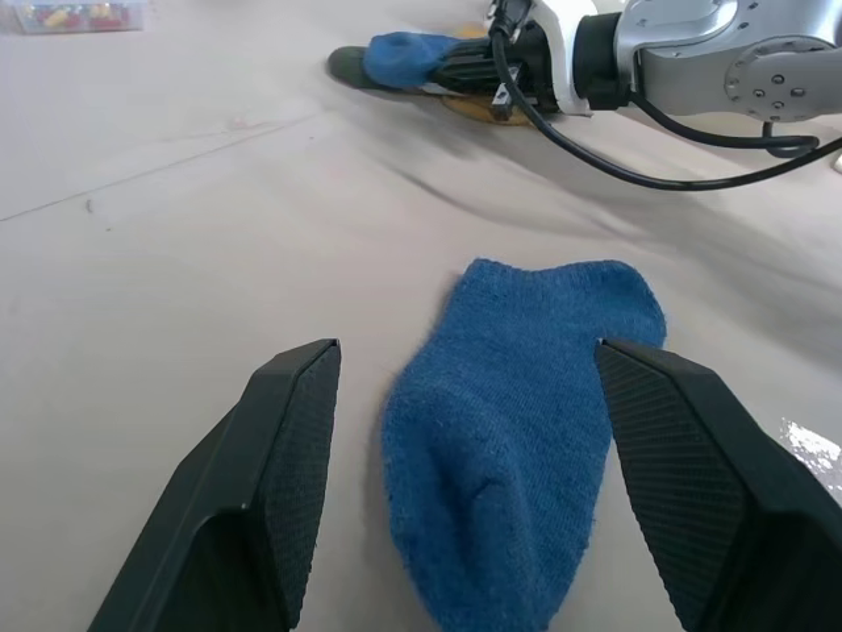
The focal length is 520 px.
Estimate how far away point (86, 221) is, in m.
0.23
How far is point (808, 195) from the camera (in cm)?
34.5
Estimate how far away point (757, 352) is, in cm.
22.9
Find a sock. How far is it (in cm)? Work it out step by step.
Location: (497, 427)
Opposite edges: (390, 394), (601, 472)
Size in pixels = √((601 - 390)² + (472 - 394)²) = 225 px
Actual size ≈ 7.4 cm
Distance from the camera = focal length × actual size / size in pixels = 520 × 7.4 / 225 = 17.1 cm
